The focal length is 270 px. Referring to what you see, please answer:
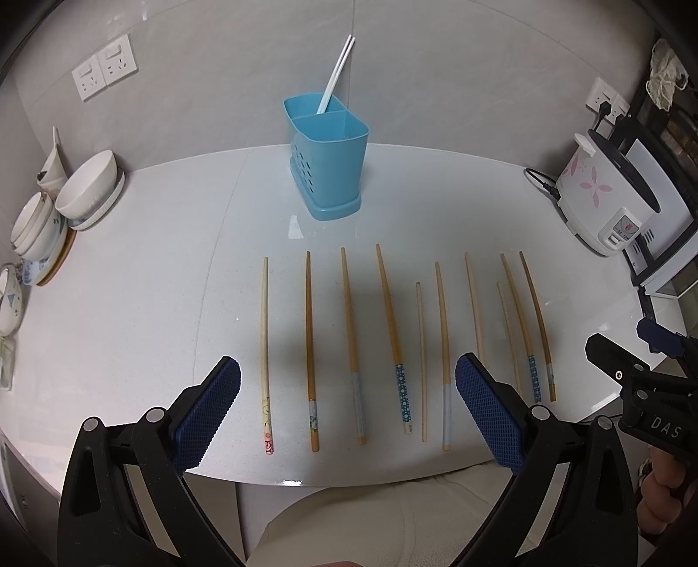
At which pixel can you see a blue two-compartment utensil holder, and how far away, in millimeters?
(329, 161), 277 millimeters

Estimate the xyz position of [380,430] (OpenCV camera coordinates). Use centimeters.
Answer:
(3.4, 14.4, 24.3)

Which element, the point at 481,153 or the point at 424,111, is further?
the point at 481,153

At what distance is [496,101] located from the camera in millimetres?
353

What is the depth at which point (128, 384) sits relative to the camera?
237 mm

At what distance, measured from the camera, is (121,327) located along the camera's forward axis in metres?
0.271

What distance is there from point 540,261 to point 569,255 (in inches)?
3.92

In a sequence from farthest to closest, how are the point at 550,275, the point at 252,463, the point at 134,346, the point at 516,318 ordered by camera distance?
the point at 550,275 → the point at 516,318 → the point at 134,346 → the point at 252,463

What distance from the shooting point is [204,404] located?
0.072 m

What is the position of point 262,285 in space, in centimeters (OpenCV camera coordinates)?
(-10.1, -0.3, 31.5)

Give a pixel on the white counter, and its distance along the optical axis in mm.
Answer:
(152, 283), 306 mm

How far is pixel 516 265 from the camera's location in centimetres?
35.2

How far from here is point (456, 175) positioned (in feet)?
1.444

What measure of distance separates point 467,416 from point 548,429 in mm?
235

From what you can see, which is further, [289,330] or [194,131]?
[194,131]

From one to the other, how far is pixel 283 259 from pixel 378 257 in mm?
120

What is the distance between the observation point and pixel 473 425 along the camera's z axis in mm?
245

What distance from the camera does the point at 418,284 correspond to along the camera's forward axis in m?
0.324

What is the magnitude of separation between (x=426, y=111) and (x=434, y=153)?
9.6cm
